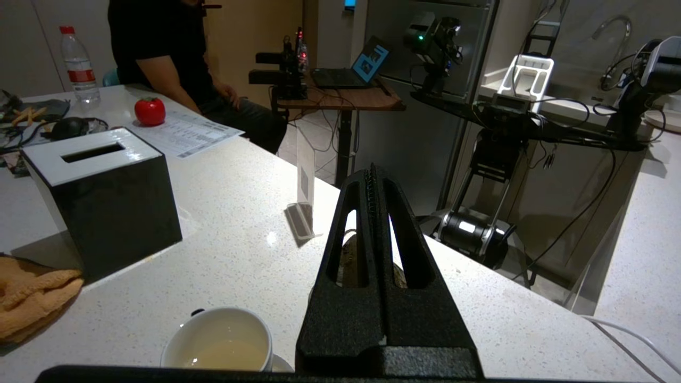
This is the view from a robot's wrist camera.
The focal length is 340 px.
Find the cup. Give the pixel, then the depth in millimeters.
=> column 217, row 340, 318 mm
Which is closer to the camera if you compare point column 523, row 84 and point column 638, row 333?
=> point column 638, row 333
